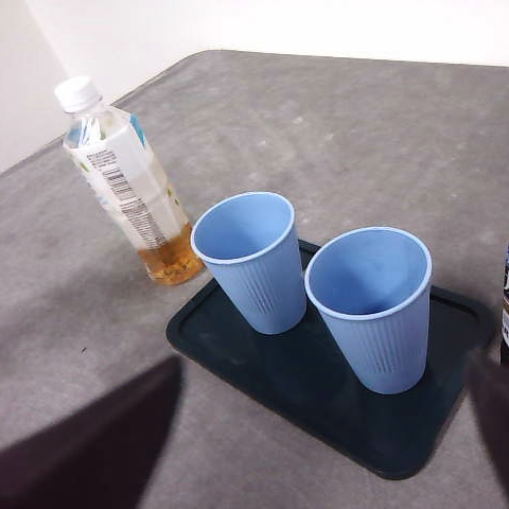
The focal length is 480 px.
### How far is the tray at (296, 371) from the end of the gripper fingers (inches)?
Measured from the fingertips, the tray is 10.8 inches away.

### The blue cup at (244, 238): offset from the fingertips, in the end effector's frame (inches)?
Measured from the fingertips in the tool frame, the blue cup at (244, 238) lies 2.7 inches to the left, 2.4 inches down and 10.8 inches forward.

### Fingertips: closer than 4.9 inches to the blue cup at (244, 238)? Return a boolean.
False

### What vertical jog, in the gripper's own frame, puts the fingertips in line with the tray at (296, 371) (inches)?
The TCP, moving up or down in the end effector's frame to center on the tray at (296, 371), needs to go 6.2 inches down.

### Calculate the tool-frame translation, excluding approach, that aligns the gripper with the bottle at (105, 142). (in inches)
The in-plane displacement between the gripper axis and the bottle at (105, 142) amounts to 6.9 inches to the left and 0.6 inches up.

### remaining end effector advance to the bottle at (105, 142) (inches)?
Looking down the gripper's axis, the fingertips are behind the bottle at (105, 142) by 11.2 inches.

